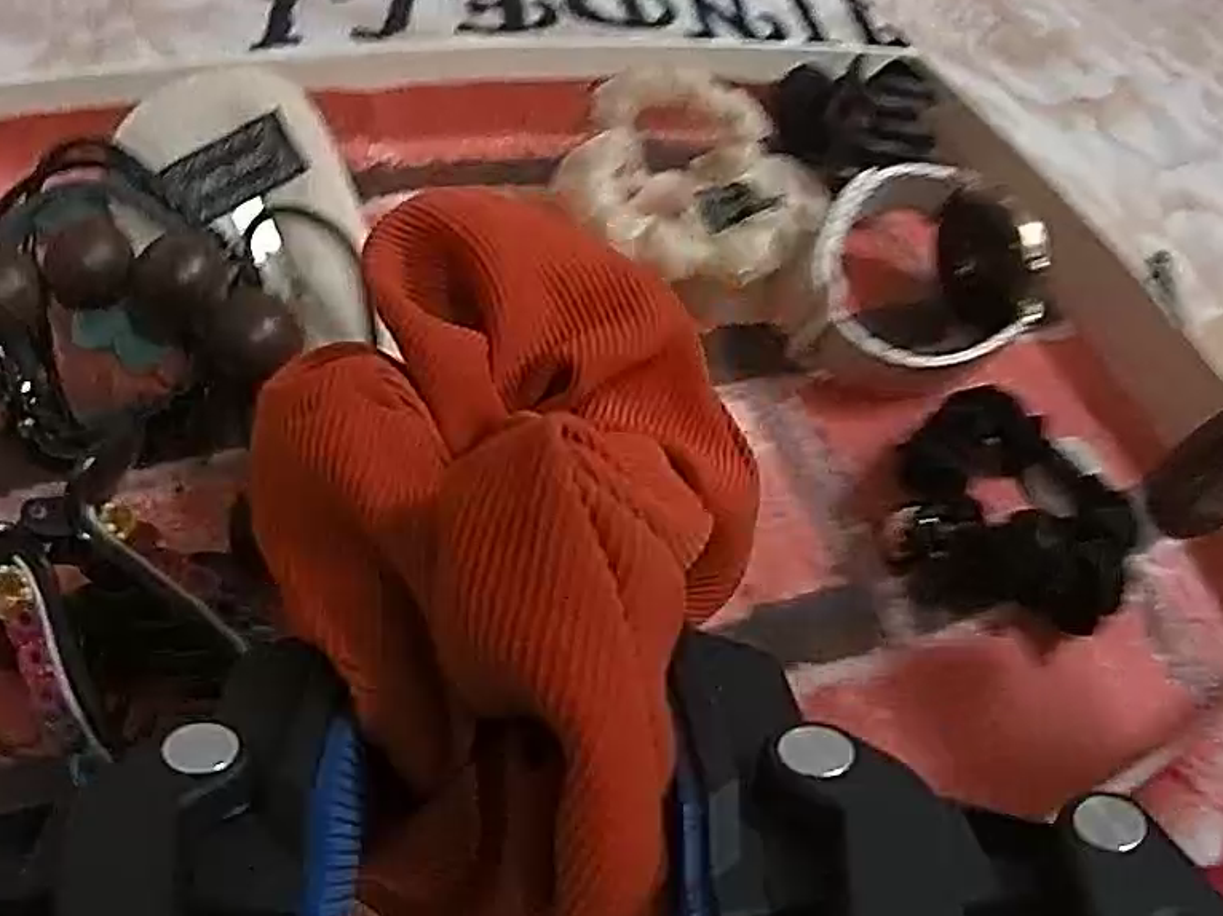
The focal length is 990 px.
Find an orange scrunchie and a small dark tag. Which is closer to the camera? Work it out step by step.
Orange scrunchie: at (500, 529), depth ≈ 8.4 cm
Small dark tag: at (251, 160), depth ≈ 21.3 cm
Depths: 8.4 < 21.3
Answer: orange scrunchie
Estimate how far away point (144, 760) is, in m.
0.072
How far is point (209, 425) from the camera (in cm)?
19.8
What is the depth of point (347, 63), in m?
0.266
